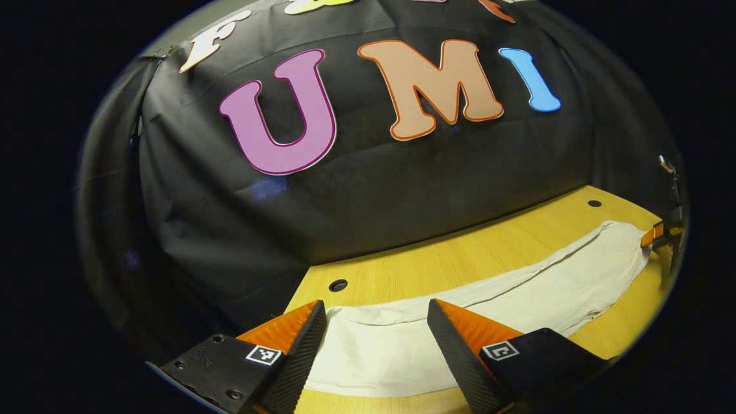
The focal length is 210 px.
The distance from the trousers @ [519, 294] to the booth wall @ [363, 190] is 41.2 cm.
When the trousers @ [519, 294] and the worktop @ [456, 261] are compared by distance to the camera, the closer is the trousers.
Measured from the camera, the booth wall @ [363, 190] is 48.8 cm away.
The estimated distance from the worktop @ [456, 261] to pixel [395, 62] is 54.3 cm.
